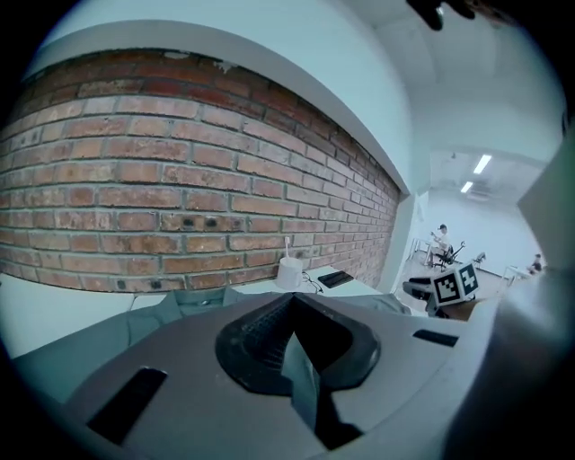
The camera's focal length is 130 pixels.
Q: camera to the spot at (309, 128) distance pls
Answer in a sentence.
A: The depth of the spot at (309, 128) is 44.8 cm.
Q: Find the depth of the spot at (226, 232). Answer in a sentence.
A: The spot at (226, 232) has a depth from the camera of 36.8 cm.
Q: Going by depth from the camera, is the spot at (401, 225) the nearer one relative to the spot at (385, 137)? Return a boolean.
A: False
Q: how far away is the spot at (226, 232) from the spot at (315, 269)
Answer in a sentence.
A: The spot at (315, 269) and the spot at (226, 232) sit about 44.8 cm from each other.
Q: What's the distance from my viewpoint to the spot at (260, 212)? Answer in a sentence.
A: Seen from the camera, the spot at (260, 212) lies at a depth of 41.8 cm.
